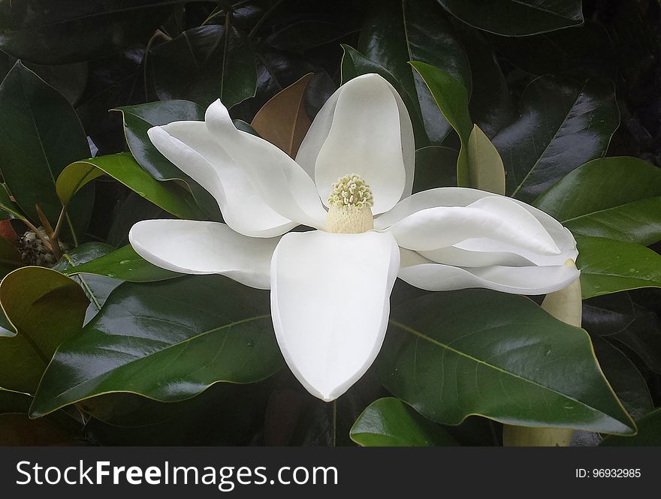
i need the depth for the white petal at (x=485, y=238)
In centimetres, please. No need to be exact. Say it as you would aloud.

forty-six centimetres

How far is the yellow-green pistil cone at (x=350, y=206) from me, looking through this camera in centimetres? No need to be exact. Say it as you would aloud.

forty-nine centimetres

How far off is the white magnolia flower at (x=345, y=224) from whoever took this picture in centimetres? No need to be exact. Say it as you would aloud.

forty-nine centimetres

Guess how far the dark green leaf at (x=166, y=343) is from the lens. In centimetres, please. No need to be exact. Say it as you would aloud.

forty-seven centimetres

How far into the scene is the spot at pixel (x=31, y=425), counting from the camera in centimetres? No need to be exact. Say it as you would aloud.

fifty-two centimetres

